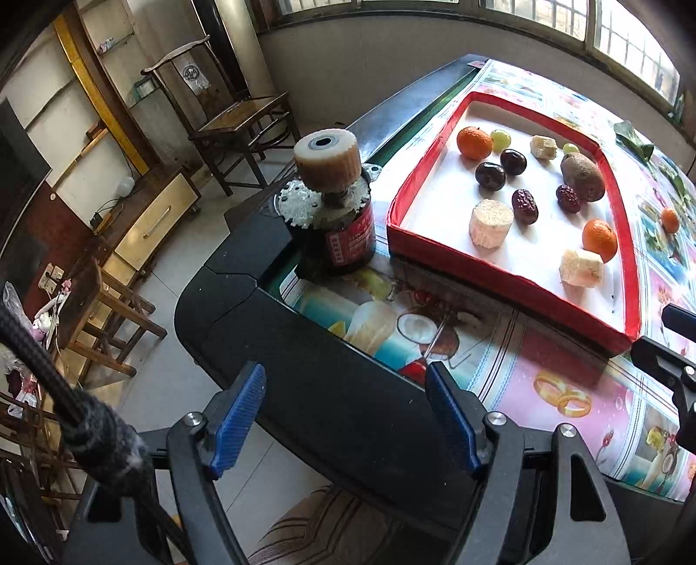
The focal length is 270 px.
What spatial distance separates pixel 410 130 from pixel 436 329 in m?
0.238

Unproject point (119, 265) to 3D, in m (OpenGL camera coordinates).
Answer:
(-1.192, 0.153, -1.037)

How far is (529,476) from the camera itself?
97 millimetres

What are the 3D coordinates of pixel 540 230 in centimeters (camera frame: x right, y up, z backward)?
(15.7, 5.1, -17.0)

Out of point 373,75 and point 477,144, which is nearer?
point 477,144

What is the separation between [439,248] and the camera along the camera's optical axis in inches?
5.64

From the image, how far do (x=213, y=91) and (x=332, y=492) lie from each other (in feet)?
5.585

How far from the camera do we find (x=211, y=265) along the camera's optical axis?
19.6cm

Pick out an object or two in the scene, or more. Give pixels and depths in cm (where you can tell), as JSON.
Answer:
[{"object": "red-rimmed white tray", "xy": [627, 278]}, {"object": "wooden chair", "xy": [235, 117], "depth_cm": 100.8}]

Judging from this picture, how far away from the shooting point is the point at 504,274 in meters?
0.129

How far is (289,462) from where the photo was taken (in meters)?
0.748

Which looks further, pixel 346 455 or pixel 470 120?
pixel 470 120

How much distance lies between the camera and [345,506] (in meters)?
0.292

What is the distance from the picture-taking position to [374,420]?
0.417 ft

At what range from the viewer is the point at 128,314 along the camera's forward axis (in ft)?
2.786

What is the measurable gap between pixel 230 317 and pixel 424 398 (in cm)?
13.2

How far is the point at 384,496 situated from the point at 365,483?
0.012 metres

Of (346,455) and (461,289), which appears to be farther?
(461,289)
